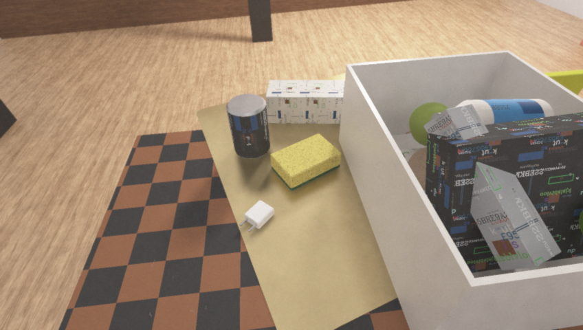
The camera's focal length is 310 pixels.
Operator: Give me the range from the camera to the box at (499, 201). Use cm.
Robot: About 31 cm
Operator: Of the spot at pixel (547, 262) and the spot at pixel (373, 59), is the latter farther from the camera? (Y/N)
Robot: Y
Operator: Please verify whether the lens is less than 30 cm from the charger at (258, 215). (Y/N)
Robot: N
